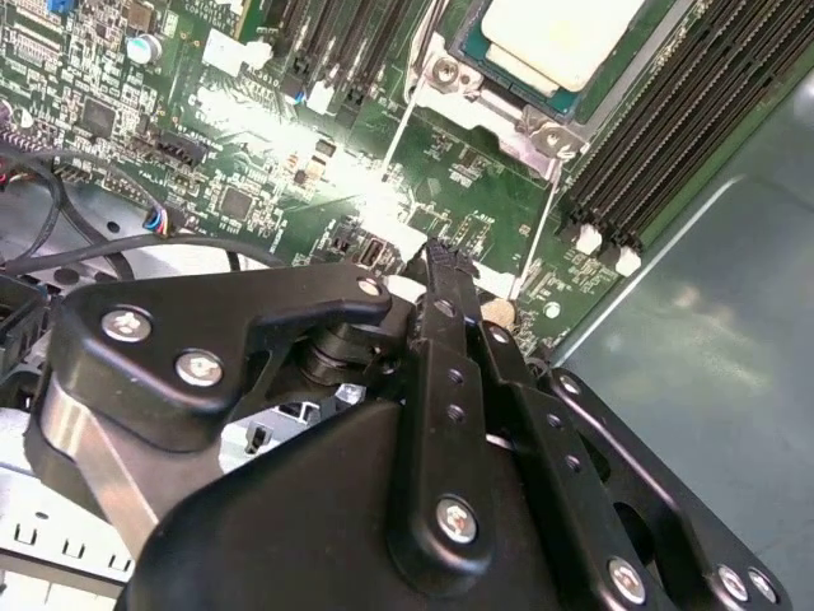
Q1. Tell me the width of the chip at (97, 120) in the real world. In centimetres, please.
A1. Around 1.2 cm, I'd say.

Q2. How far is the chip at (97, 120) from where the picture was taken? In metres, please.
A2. I'd say 0.191 m.

